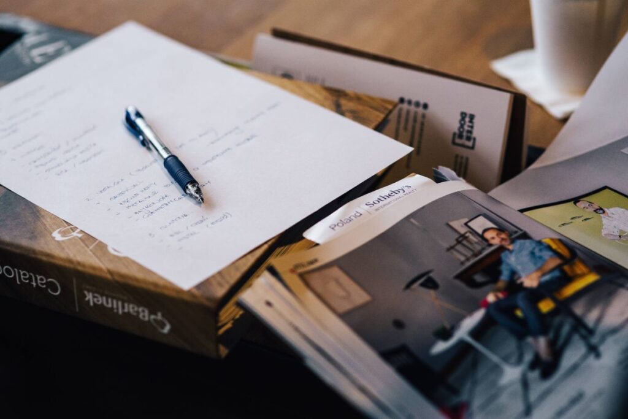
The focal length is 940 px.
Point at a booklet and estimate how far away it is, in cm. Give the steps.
Location: (421, 108)
Edge pixels: (259, 36), (524, 155)
Apparent size = sqrt((524 - 259)^2 + (155 - 36)^2) = 290 px
Actual size: about 30.5 cm
Depth = focal length * actual size / apparent size = 940 * 30.5 / 290 = 98.9 cm
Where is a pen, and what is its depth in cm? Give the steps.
Location: (163, 153)
Edge pixels: (127, 108), (202, 203)
Apparent size = sqrt((202 - 127)^2 + (203 - 108)^2) = 121 px
Actual size: about 11.2 cm
Depth = focal length * actual size / apparent size = 940 * 11.2 / 121 = 87.0 cm
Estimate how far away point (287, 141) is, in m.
0.906
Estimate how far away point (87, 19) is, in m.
1.297
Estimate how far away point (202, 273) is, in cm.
75.8
